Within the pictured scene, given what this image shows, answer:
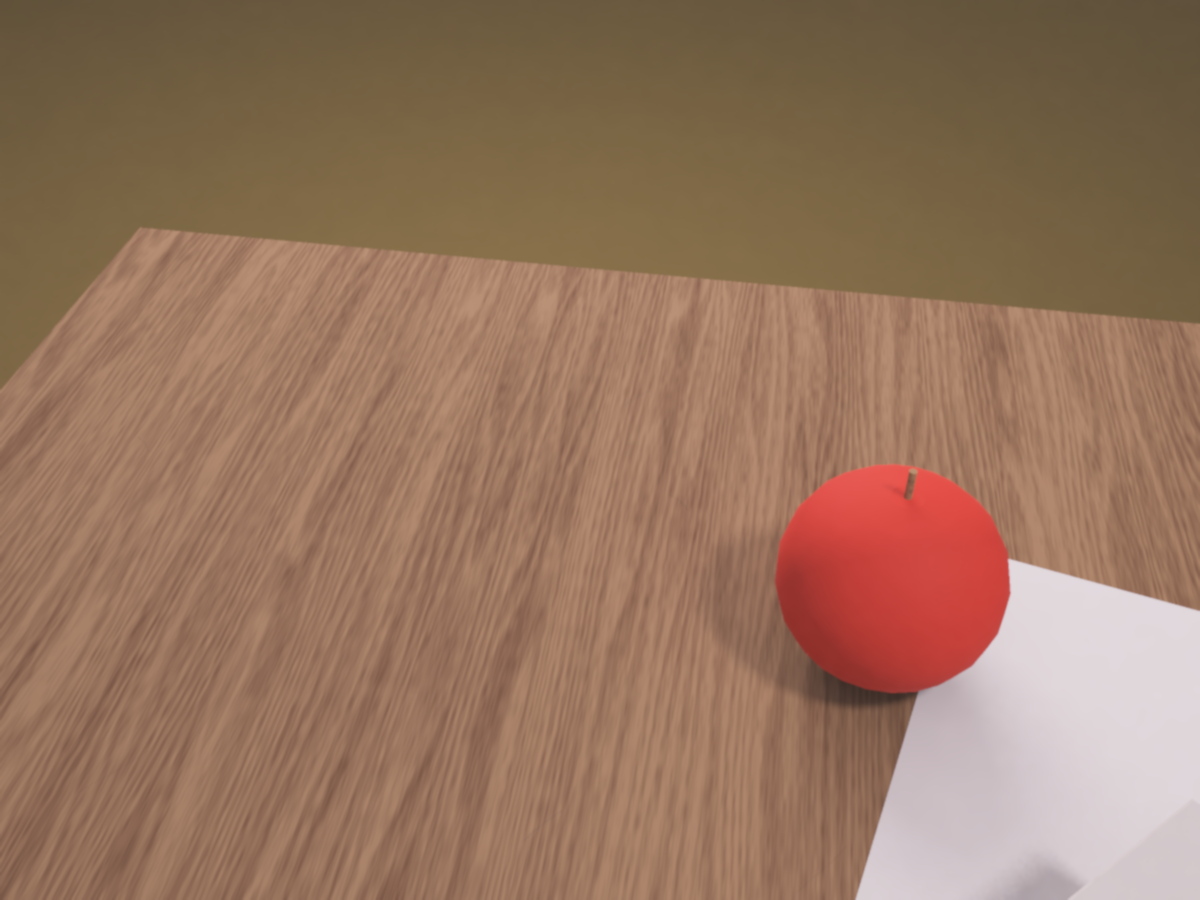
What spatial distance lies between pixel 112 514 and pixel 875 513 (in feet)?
0.906

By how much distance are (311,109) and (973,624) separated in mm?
2070

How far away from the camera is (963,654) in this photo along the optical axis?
1.285 ft

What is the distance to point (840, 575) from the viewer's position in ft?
1.272

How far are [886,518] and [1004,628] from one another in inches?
3.38

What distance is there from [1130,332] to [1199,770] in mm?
246

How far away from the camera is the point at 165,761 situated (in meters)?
0.398

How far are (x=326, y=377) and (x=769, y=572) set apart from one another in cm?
20.8

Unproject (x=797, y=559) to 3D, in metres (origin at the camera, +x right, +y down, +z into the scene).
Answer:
(0.060, 0.033, 0.401)

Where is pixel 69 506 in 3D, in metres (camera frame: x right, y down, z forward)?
(-0.196, 0.021, 0.487)

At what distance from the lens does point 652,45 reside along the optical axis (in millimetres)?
2506

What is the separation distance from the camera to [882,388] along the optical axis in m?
0.553

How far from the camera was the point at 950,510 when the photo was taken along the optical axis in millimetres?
394

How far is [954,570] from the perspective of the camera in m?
0.383

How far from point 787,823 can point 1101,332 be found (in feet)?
1.017

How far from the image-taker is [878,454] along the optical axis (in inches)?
20.41

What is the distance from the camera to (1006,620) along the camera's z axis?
1.472ft

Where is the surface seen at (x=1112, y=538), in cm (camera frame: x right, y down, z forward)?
(18.7, 3.2, 48.2)

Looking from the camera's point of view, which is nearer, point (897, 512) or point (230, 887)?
point (230, 887)

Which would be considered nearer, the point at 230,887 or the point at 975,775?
the point at 230,887
